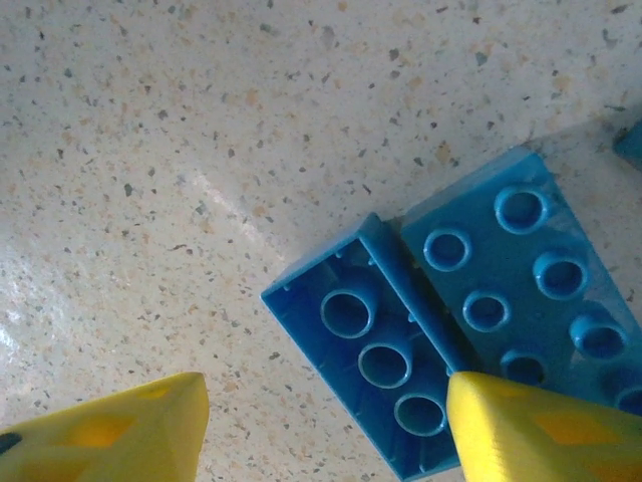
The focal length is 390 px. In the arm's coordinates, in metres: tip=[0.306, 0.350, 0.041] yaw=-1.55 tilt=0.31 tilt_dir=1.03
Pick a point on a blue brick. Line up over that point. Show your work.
Blue brick: at (500, 245)
Spot straight below the gripper: (335, 374)
Gap right in the image: about 0.035 m
Gap up in the image: about 0.036 m
Image right, in the arm's axes = (cos(yaw), sin(yaw)) = (cos(-1.55), sin(-1.55)) = (0.021, -1.000)
Image up, in the arm's axes = (-sin(yaw), cos(yaw)) = (1.000, 0.021)
Move = gap right * image right + gap up * image up = 0.035 * (0.021, -1.000) + 0.036 * (1.000, 0.021) = (0.037, -0.034) m
Target = tip + move = (0.306, 0.350) + (0.037, -0.034) = (0.343, 0.316) m
Length of the move = sqrt(0.037^2 + (-0.034)^2) = 0.050 m
Lined up before the move (within 0.02 m)? 0.050 >= 0.02, so no
